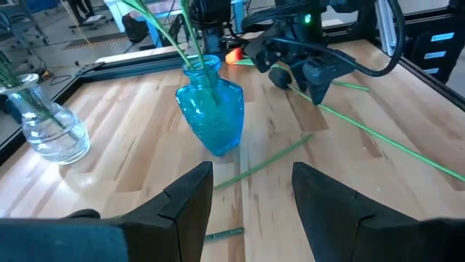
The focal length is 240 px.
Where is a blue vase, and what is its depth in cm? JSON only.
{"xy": [211, 97], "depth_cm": 28.1}
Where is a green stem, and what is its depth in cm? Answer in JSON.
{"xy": [370, 131], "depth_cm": 32.5}
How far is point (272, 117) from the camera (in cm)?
38.5
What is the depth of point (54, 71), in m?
3.39
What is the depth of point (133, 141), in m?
0.39
